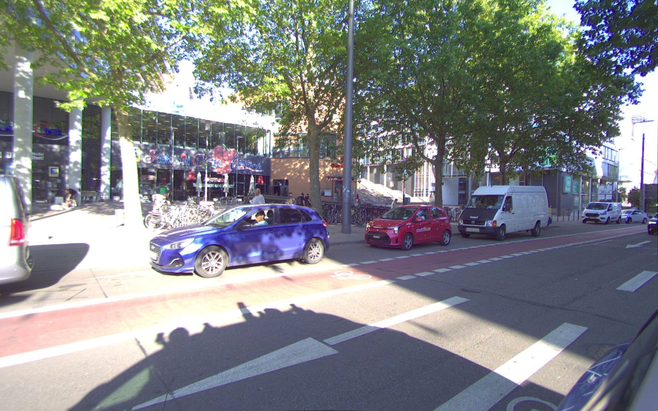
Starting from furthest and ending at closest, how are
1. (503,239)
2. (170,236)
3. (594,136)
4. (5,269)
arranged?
(594,136), (503,239), (170,236), (5,269)

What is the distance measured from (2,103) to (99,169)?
1205cm

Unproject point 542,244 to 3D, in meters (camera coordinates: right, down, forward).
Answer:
(8.29, 1.57, 12.95)

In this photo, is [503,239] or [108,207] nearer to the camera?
[503,239]

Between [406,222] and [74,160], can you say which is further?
[74,160]

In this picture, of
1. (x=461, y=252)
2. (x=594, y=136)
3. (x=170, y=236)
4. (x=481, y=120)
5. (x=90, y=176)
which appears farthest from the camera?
(x=90, y=176)

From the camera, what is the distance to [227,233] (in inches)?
277

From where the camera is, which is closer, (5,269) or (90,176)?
(5,269)

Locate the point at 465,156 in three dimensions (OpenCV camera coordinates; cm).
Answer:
(1457, -454, 3523)

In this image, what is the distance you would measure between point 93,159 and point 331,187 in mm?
26385

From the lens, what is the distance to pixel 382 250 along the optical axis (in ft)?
35.2

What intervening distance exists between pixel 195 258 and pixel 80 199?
26.4m

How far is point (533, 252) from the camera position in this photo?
34.3 ft

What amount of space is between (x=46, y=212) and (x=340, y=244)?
19.9 m

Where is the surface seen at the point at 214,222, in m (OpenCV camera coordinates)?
(-2.48, 0.44, 7.65)

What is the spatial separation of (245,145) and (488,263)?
38962 millimetres

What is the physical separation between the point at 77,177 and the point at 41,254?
2256 centimetres

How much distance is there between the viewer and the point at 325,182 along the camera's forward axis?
4473 centimetres

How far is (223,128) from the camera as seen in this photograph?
42.1 metres

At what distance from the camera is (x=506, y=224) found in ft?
49.6

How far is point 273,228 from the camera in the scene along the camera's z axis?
774 cm

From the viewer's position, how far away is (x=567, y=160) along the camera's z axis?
32.4 m

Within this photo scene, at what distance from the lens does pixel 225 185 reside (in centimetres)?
3930
